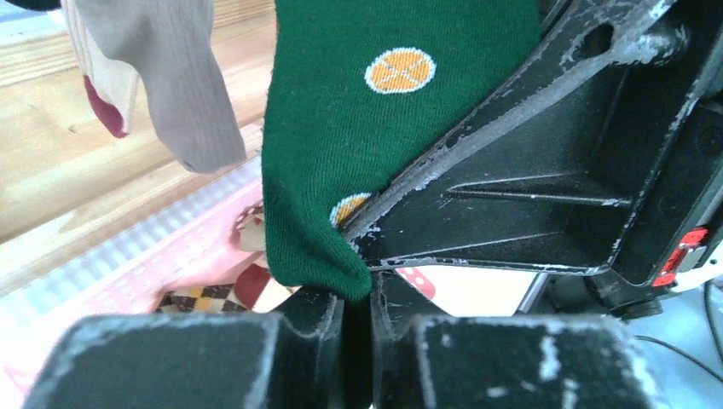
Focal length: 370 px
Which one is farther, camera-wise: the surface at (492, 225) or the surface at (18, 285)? the surface at (18, 285)
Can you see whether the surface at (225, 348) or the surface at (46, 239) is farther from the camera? the surface at (46, 239)
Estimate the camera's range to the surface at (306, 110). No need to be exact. approx. 10 cm
